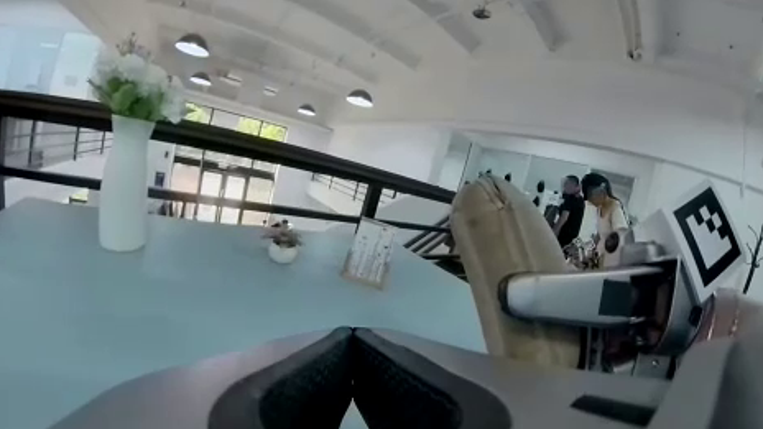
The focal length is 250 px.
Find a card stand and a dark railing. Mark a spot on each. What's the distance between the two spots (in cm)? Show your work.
Card stand: pixel (367, 253), depth ≈ 55.5 cm
Dark railing: pixel (237, 142), depth ≈ 70.9 cm
Offset in the image plane ≈ 49.3 cm
Depth offset = 70.9 − 55.5 = 15.4 cm
Straight-line distance = √(offset in the image plane² + depth offset²) = √(49.3² + 15.4²) = 51.6 cm
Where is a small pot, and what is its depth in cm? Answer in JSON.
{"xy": [283, 253], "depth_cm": 50.9}
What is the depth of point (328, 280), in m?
0.511
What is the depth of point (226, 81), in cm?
529.7
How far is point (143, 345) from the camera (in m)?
0.204
